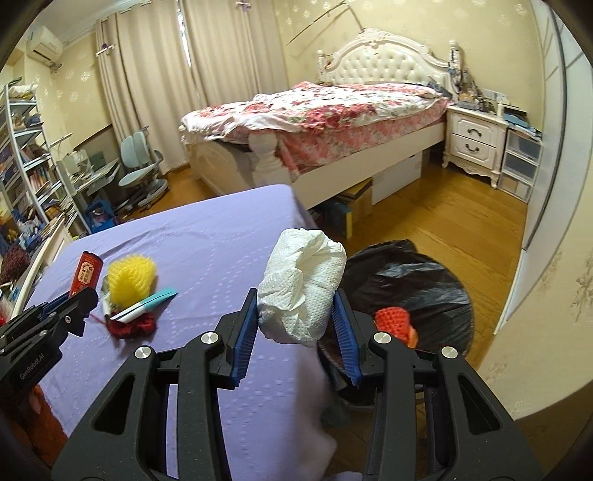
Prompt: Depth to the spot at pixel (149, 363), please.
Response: Roughly 5.6 centimeters

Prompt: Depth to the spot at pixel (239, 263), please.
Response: Roughly 26.0 centimeters

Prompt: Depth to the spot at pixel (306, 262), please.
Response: Roughly 12.0 centimeters

